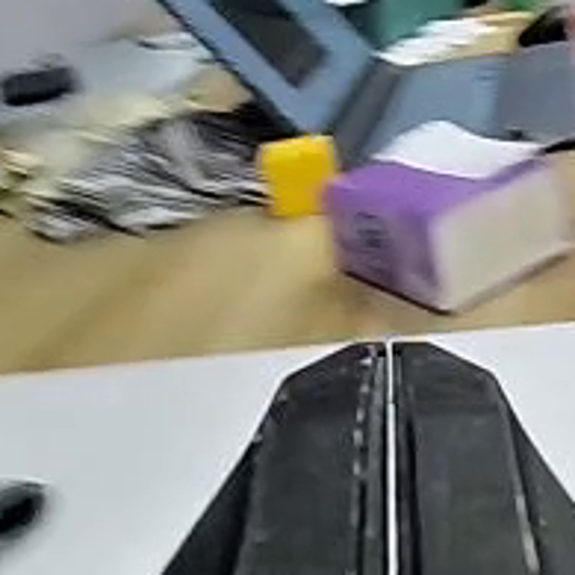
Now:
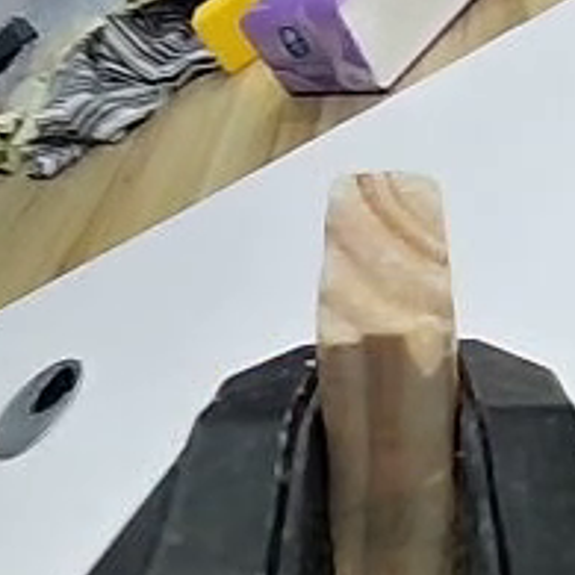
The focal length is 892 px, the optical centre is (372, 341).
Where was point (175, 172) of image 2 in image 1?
[198, 300]
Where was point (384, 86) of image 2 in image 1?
[445, 309]
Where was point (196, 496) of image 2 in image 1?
on the gripper
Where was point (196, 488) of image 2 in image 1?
on the gripper
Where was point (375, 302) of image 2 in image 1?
moved
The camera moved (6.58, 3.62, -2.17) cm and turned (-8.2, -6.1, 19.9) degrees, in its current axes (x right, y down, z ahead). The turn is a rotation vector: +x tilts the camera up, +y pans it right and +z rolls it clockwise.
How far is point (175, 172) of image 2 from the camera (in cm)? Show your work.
Match in image 1: (198, 300)
Lens distortion: small
Corrected for the turn = (198, 300) rotated by (8.2, 6.1, -19.9) degrees = (266, 220)
Disparity in x = 266 - 175 = 91 px
Pixels from centre = 266 - 372 = -106 px
Depth = (focal length × move right - pixels from centre × move ahead) / disparity = (892 × 6.58 - (-106) × (-2.17)) / 91 = (5869.36 - 230.02) / 91 = 5639.34 / 91 = 62.0 cm
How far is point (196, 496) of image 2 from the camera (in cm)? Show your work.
Match in image 1: it moves with the camera, so can't triangulate
Depth ≈ 7.0 cm
